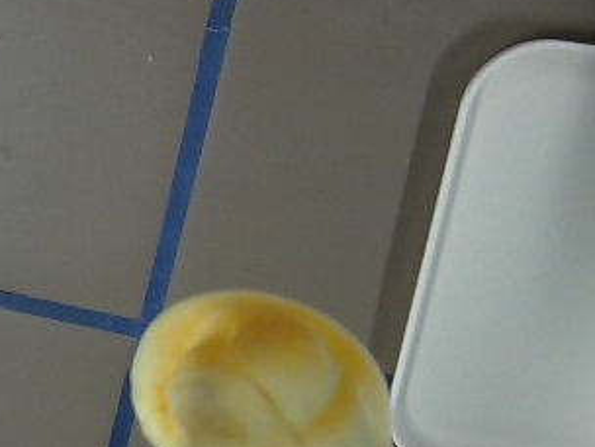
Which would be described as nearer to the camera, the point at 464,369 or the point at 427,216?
the point at 427,216

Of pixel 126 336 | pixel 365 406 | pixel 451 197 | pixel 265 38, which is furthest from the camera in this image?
pixel 126 336

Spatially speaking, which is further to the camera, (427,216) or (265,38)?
(427,216)

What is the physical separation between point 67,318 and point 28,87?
0.119 meters

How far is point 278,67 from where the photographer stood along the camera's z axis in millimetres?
389

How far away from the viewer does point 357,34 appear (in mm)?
385

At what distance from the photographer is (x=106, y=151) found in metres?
0.402

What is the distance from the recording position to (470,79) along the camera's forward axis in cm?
39.6

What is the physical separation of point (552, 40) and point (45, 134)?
0.223 meters

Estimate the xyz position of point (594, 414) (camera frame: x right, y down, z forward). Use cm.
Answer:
(14.5, 9.4, 47.2)

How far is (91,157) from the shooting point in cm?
40.3

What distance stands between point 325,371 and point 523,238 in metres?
0.295

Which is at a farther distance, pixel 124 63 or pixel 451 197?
pixel 451 197

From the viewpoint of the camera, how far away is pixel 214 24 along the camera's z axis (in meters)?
0.380

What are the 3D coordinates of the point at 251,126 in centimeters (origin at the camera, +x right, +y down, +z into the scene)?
(-2.0, -4.3, 40.0)

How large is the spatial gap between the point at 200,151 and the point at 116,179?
41 mm

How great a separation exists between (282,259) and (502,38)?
139mm

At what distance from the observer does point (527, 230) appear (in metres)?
0.427

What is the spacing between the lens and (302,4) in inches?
14.88

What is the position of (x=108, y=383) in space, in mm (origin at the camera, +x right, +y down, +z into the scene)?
(-95, 81, 456)

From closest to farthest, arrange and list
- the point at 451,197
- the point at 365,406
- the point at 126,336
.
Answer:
the point at 365,406 < the point at 451,197 < the point at 126,336

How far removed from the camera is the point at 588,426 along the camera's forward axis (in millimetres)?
475
